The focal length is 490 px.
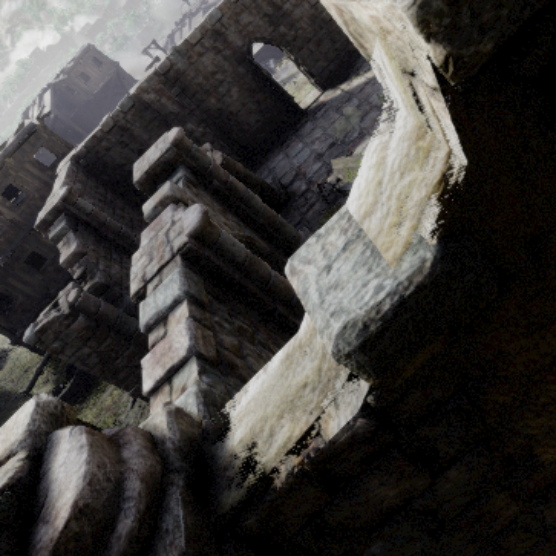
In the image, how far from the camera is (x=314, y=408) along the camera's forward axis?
2617 millimetres

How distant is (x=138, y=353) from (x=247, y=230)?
4860mm

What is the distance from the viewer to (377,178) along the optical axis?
236 centimetres

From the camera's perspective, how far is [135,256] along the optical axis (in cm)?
854

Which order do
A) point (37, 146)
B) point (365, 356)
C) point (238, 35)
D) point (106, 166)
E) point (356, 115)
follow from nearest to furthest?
point (365, 356), point (356, 115), point (238, 35), point (106, 166), point (37, 146)

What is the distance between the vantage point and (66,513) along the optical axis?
2487 mm

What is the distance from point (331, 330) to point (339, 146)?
55.0 feet

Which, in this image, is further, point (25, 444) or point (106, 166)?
point (106, 166)

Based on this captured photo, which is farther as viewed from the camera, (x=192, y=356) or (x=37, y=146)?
(x=37, y=146)

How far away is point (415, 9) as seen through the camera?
146cm

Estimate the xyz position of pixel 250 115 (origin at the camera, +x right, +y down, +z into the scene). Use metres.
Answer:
(-1.22, -7.41, 21.40)

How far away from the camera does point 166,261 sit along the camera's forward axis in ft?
24.6

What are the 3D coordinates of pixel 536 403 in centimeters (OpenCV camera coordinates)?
(150, 70, 293)

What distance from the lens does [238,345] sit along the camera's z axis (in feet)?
22.1

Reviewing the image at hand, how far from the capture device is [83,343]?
44.4 ft

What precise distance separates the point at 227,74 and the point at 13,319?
1597 centimetres

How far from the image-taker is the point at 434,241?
2.09 meters

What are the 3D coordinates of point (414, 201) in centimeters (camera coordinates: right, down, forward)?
(59, -34, 208)

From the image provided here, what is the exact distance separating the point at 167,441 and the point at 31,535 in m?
0.74

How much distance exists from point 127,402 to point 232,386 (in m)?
12.9

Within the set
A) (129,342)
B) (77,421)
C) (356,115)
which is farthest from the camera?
(356,115)

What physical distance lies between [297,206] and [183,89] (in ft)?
24.9
